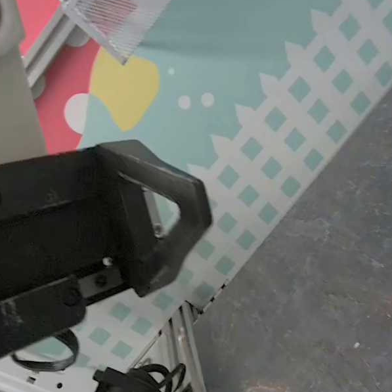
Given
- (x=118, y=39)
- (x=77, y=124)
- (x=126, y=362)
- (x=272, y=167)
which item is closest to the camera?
(x=118, y=39)

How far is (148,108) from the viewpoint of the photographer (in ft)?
2.360

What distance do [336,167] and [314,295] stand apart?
22.2cm

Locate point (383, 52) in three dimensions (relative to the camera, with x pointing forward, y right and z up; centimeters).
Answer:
(74.8, 31.9, 22.5)

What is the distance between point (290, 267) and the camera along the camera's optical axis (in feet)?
1.967

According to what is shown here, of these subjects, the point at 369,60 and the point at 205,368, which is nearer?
the point at 205,368

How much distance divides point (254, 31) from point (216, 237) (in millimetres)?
325

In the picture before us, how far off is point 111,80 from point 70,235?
0.536 m

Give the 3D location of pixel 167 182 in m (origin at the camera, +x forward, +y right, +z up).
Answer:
(0.157, -0.009, 0.004)

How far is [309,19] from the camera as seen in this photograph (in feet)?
2.362

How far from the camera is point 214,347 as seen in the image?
0.638 metres

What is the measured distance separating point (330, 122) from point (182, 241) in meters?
0.668

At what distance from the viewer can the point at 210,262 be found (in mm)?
801

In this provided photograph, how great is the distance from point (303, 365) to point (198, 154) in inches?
15.25

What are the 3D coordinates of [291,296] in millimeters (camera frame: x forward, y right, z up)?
(560, 127, -125)

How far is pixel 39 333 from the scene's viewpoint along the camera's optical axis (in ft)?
0.592

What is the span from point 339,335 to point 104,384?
26.0cm

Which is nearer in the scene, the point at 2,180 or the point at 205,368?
the point at 2,180

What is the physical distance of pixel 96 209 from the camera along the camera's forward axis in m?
0.207

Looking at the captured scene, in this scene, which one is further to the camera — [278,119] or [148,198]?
[278,119]

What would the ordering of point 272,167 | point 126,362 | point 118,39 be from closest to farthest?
1. point 118,39
2. point 272,167
3. point 126,362

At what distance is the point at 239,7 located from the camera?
702 millimetres

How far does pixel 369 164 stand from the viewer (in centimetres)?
59.7
